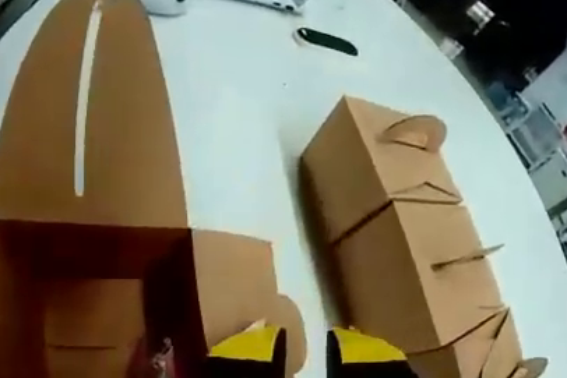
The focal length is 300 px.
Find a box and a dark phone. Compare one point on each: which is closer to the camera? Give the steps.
Box: at (374, 155), depth: about 19.5 cm
Dark phone: at (321, 39), depth: about 43.3 cm
Comparison: 19.5 < 43.3
Closer: box
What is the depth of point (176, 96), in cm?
25.1
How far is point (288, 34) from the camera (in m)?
0.419
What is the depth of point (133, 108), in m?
0.087
